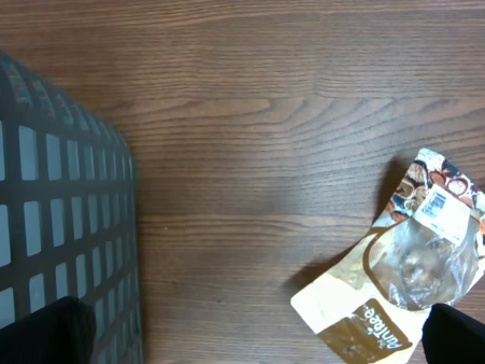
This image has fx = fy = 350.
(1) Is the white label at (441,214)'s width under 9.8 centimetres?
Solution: Yes
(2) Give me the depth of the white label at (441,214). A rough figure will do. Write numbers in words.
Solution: Thirty-two centimetres
